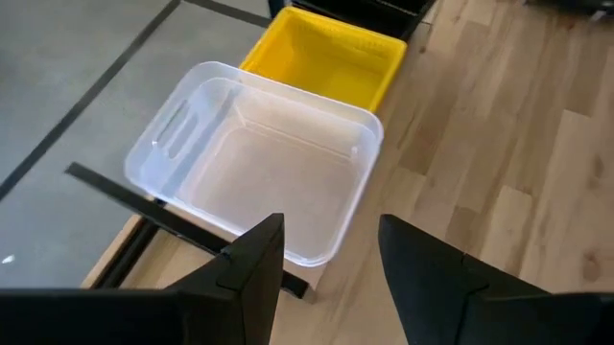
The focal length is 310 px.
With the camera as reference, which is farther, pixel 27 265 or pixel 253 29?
pixel 253 29

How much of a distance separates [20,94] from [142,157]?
2.04 metres

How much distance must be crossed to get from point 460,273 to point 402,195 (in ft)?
1.11

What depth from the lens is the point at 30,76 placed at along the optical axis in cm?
174.4

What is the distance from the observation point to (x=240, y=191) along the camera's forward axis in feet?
1.21

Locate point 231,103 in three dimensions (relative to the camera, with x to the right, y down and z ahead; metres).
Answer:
(-0.088, -0.083, 0.353)

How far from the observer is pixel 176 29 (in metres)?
1.79

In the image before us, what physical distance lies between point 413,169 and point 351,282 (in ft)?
0.54

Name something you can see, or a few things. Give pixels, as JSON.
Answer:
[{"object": "clear baskets", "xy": [258, 164]}]

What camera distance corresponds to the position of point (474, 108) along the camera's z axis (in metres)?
0.43

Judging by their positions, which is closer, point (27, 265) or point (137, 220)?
point (137, 220)

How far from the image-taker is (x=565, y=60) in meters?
0.45

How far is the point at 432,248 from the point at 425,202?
0.33m

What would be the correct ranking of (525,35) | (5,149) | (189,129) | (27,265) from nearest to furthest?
(189,129) < (525,35) < (27,265) < (5,149)

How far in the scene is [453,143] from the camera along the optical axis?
41.3 cm

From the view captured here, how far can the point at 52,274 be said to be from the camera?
1.30 m

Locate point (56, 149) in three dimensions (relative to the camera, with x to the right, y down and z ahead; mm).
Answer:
(-1268, -132, 1537)

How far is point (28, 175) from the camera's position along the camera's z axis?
1.49 m
